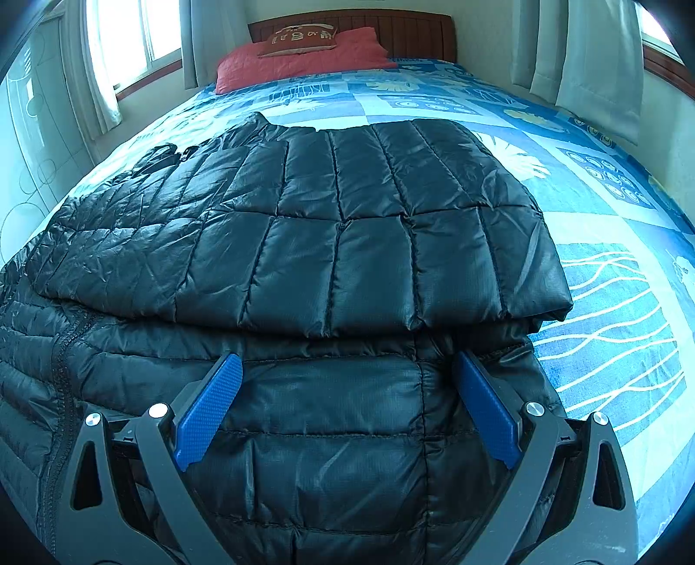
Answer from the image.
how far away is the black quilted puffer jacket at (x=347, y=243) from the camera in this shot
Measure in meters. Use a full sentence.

The distance from the camera to the black quilted puffer jacket at (x=347, y=243) is 0.136 m.

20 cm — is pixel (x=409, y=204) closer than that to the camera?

yes

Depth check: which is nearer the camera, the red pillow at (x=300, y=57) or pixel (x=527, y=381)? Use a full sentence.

For the red pillow at (x=300, y=57) versus pixel (x=527, y=381), closer to the camera is pixel (x=527, y=381).

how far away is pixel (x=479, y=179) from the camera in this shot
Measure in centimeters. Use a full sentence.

In camera coordinates, pixel (x=479, y=179) has a depth of 14.4 cm.

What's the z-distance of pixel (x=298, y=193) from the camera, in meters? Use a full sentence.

Pixel (x=298, y=193) is at a depth of 0.165 m.

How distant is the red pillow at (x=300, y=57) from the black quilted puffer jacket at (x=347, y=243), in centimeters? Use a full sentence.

Going straight from the black quilted puffer jacket at (x=347, y=243) to the red pillow at (x=300, y=57) covers 121.3 cm.

